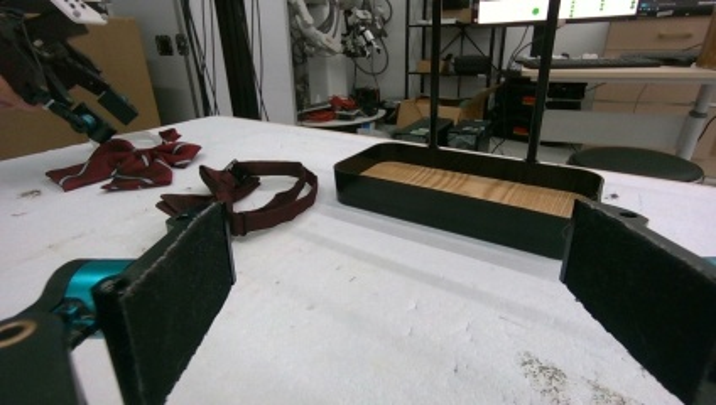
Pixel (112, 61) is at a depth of 168.9 centimetres.
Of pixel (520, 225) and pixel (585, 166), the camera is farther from pixel (585, 166).
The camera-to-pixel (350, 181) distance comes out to 30.2 centimetres.
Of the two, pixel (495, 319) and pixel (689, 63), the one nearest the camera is pixel (495, 319).
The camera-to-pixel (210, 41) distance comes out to 140.0 centimetres.
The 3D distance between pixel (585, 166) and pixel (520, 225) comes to 94.8 centimetres.
